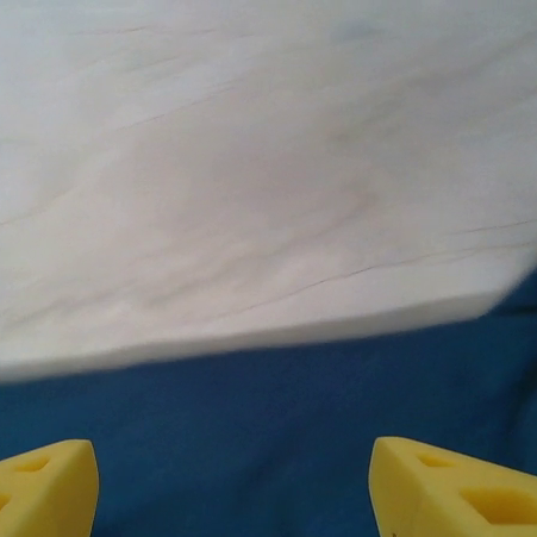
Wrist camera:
[request] Along the gripper's axis, how far is the navy cloth @ (233, 455) ahead of the jaws?
[reply] roughly 5.4 cm
[request] Verify: TCP axis passes within 2 cm of the navy cloth @ (233, 455).
[reply] no
